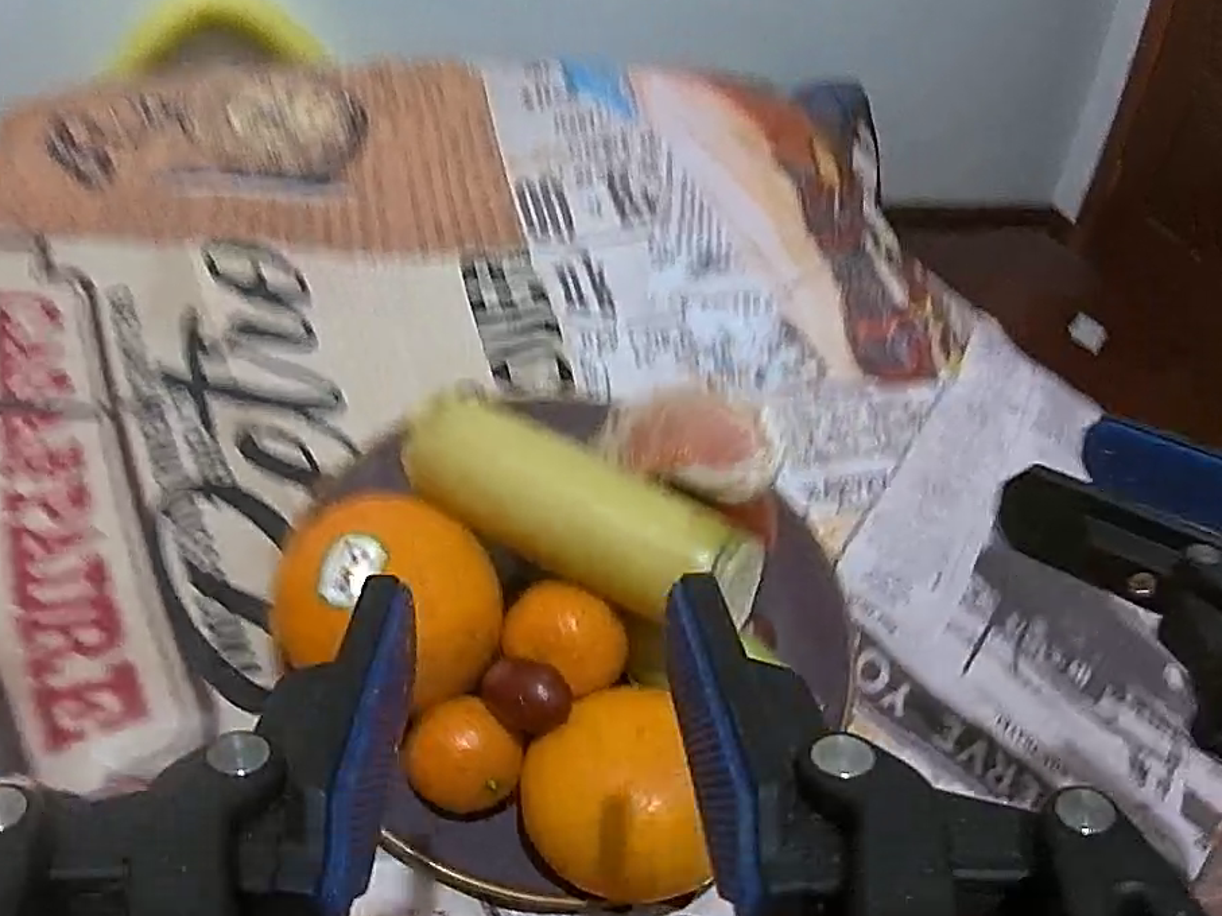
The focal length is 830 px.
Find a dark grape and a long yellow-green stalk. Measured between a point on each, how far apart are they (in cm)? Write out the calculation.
Dark grape: at (527, 695), depth ≈ 20.6 cm
Long yellow-green stalk: at (571, 511), depth ≈ 22.7 cm
Gap across the image ≈ 4.8 cm
Depth gap = 22.7 − 20.6 = 2.1 cm
Straight-line distance = √(gap across the image² + depth gap²) = √(4.8² + 2.1²) = 5.2 cm
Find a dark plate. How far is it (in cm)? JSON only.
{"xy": [827, 639], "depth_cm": 26.4}
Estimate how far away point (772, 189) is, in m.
0.497
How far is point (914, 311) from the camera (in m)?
0.467
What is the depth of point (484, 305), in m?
0.428
